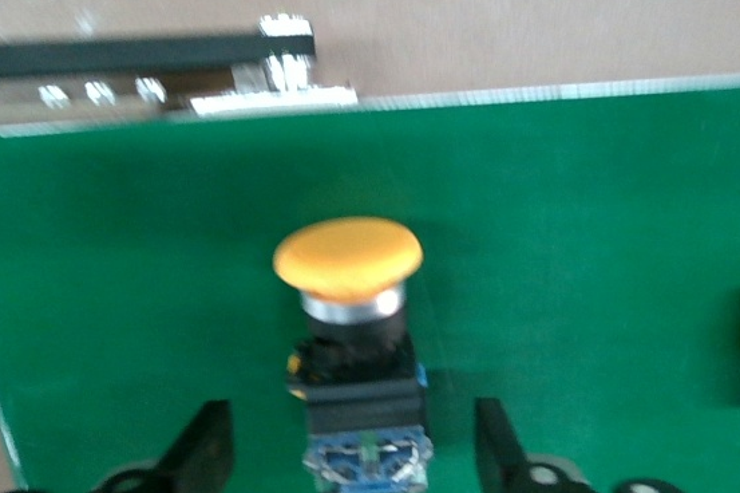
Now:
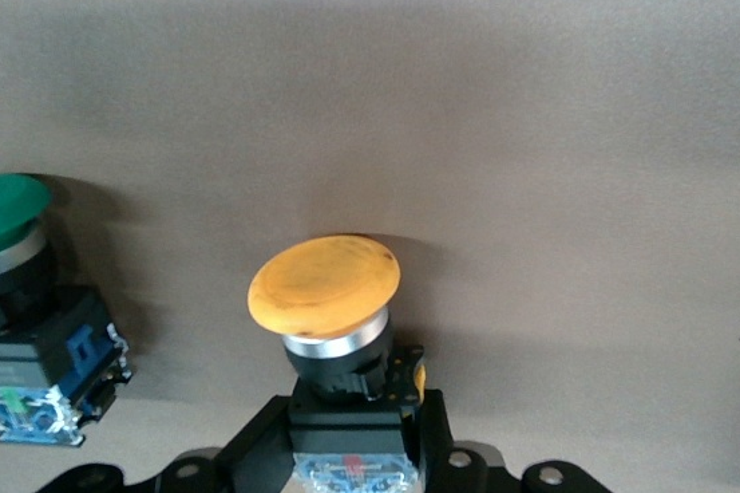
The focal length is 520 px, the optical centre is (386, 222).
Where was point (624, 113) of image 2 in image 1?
out of view
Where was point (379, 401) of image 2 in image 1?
moved
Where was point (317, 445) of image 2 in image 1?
moved
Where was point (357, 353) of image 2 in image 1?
moved
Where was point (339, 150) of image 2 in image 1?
out of view
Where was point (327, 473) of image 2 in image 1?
moved
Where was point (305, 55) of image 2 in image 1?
out of view
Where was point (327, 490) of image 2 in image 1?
moved
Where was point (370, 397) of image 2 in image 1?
moved
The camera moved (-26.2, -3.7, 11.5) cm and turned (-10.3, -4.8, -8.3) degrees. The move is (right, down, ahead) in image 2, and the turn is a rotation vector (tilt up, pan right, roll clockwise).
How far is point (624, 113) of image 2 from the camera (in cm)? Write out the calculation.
In image 1: out of view, so can't triangulate
Estimated depth: about 12.5 cm
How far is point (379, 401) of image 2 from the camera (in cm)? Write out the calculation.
In image 1: it moved, so can't triangulate
Estimated depth: about 13.8 cm
